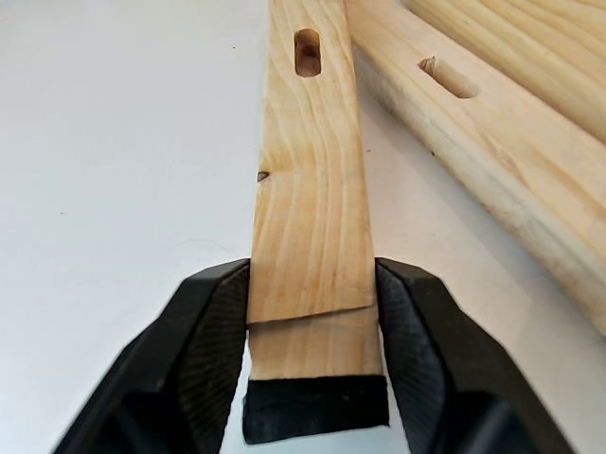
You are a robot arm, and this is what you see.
> What's the camera depth reading for the point at (271,364)? (Unit: mm)
~81mm
> In the actual world, the point at (308,188) is how far from the point at (565,212)? (Unit: mm)
~77mm
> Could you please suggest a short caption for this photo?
Gripper around a slotted plank
> What's the distance from my viewpoint to the point at (308,188)? (Unit: mm)
~100mm
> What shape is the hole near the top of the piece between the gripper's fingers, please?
It is an elongated slot with rounded corners.
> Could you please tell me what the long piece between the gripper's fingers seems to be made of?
It seems to be made of pale, natural wood.
> Compute the norm of the vector from the point at (455,310) to the point at (514,65). (Unit: mm)
~134mm
